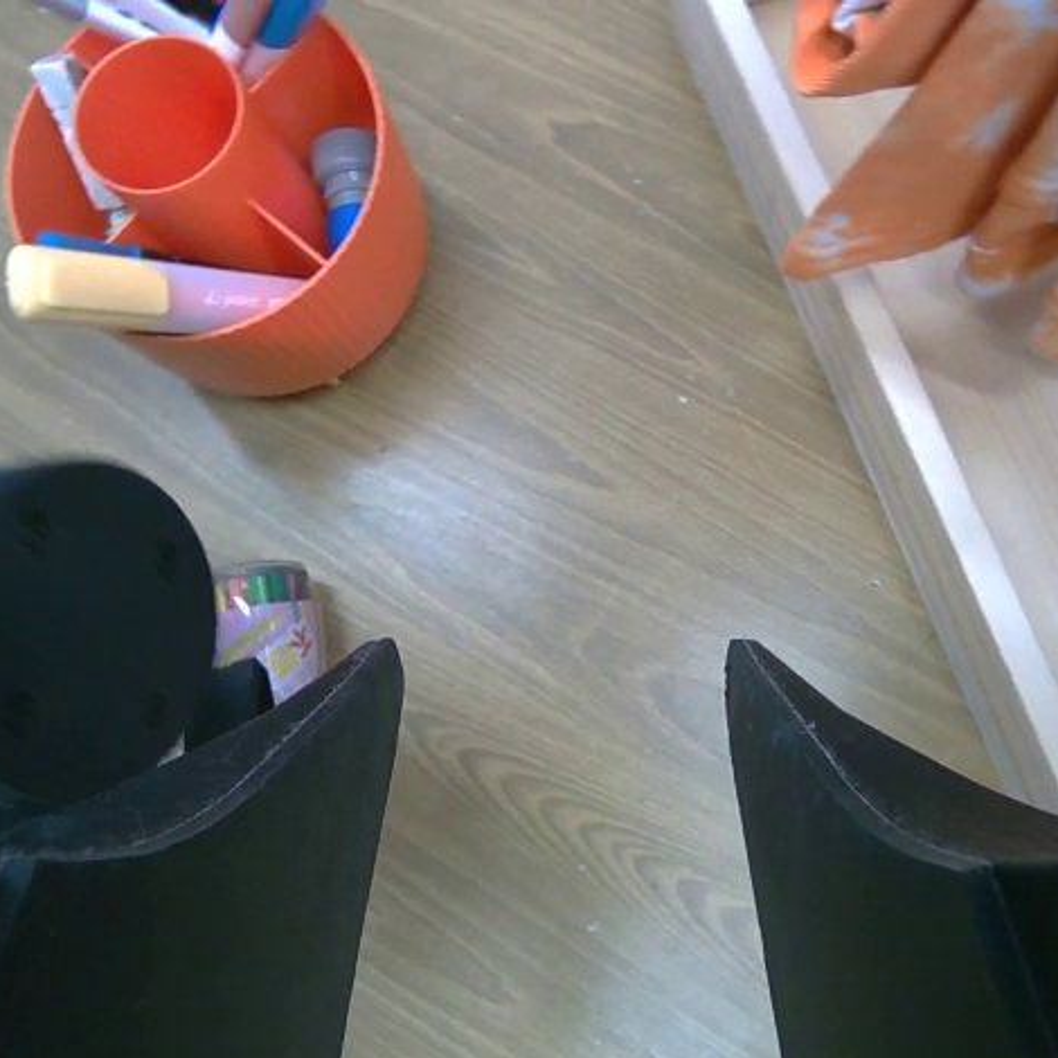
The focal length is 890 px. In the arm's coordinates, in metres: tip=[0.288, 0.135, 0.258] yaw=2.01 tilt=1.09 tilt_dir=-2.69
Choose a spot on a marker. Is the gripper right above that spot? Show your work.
Marker: at (52, 282)
Spot straight below the gripper: (590, 708)
Gap right in the image ≈ -0.162 m
Gap up in the image ≈ 0.125 m
Image right, in the arm's axes = (cos(yaw), sin(yaw)) = (cos(2.01), sin(2.01)) = (-0.425, 0.905)
Image up, in the arm's axes = (-sin(yaw), cos(yaw)) = (-0.905, -0.425)
Move = gap right · image right + gap up · image up = -0.162 · (-0.425, 0.905) + 0.125 · (-0.905, -0.425) = (-0.044, -0.200) m
Goal = tip + move = (0.288, 0.135) + (-0.044, -0.200) = (0.244, -0.065) m
Distance to move = √((-0.044)² + (-0.200)²) = 0.205 m
Lined up (within 0.02 m)? 0.205 ≥ 0.02, so no
